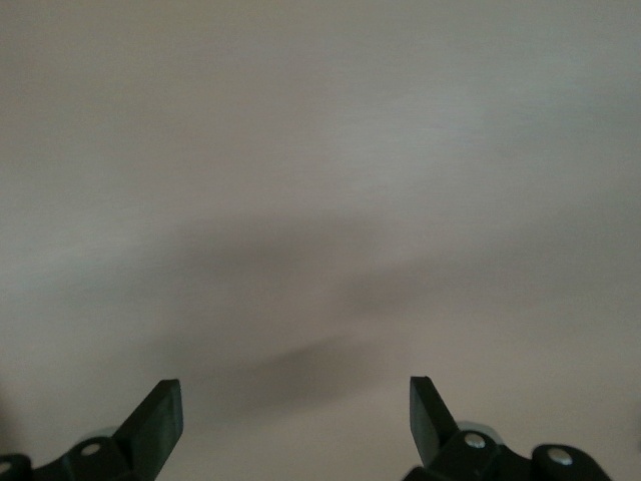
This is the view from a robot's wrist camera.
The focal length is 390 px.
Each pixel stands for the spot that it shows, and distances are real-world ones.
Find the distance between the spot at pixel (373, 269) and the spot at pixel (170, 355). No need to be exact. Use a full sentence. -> Going straight from the spot at pixel (373, 269) to the spot at pixel (170, 355) covers 14 cm.
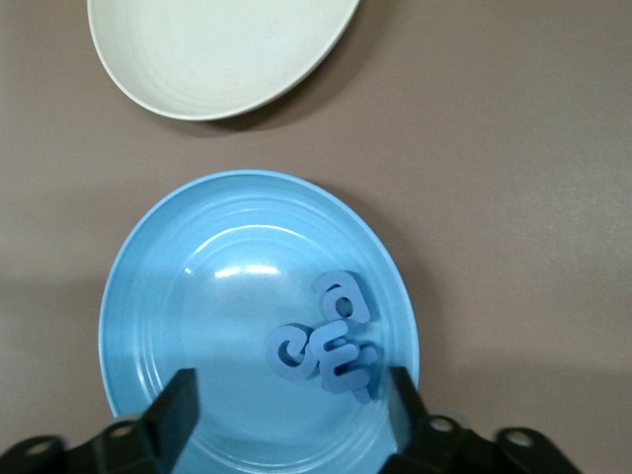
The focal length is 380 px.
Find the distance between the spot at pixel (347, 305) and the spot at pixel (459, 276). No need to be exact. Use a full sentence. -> Going straight from the spot at pixel (347, 305) to the spot at pixel (459, 276) covers 6 cm.
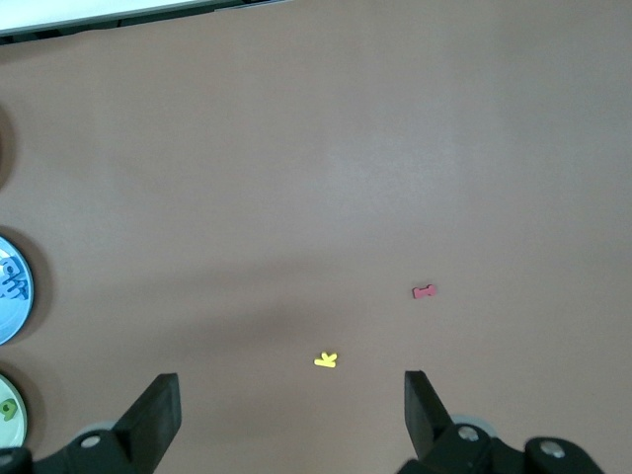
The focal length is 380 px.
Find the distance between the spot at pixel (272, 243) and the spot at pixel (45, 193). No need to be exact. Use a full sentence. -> Going straight from the spot at pixel (272, 243) to the spot at pixel (45, 193) covers 37 cm.
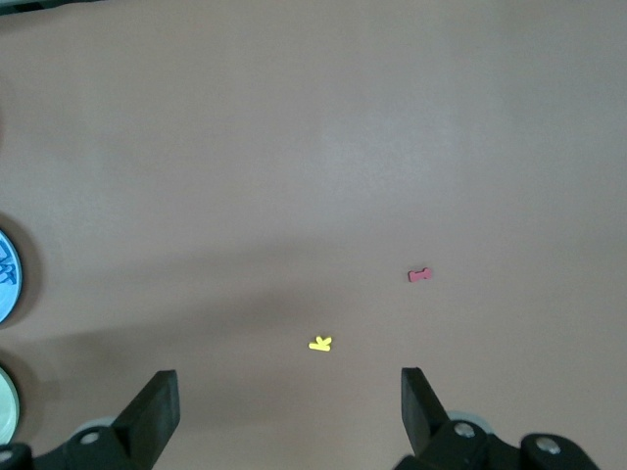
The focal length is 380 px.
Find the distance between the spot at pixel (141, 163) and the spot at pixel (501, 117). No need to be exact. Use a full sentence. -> Going straight from the spot at pixel (141, 163) to the spot at pixel (501, 117) covers 55 cm.
